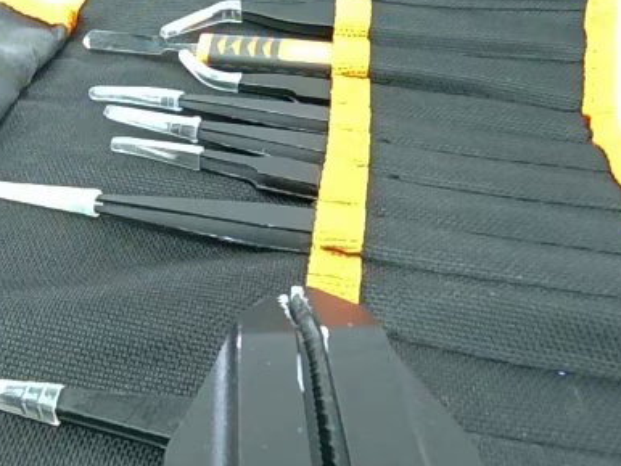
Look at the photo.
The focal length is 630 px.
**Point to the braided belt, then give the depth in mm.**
not visible

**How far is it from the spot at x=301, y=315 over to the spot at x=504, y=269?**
~58 mm

